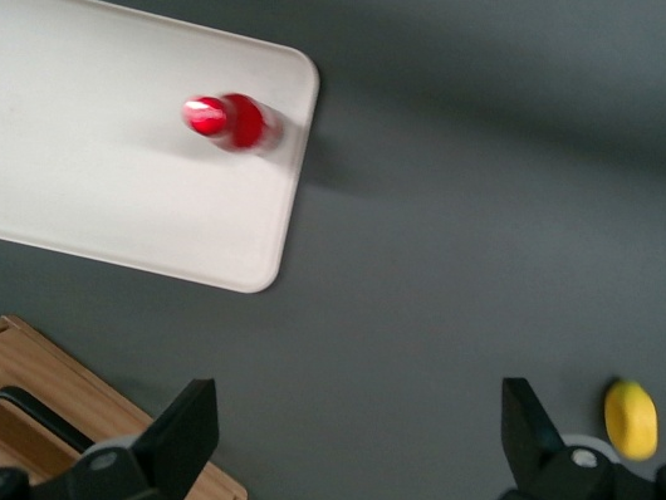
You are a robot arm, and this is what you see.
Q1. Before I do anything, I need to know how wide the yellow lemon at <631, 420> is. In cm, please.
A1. Approximately 5.8 cm

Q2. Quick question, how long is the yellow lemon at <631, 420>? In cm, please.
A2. Approximately 8.6 cm

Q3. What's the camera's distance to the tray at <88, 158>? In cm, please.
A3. Approximately 51.5 cm

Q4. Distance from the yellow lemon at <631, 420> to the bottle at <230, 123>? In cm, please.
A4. Approximately 51.3 cm

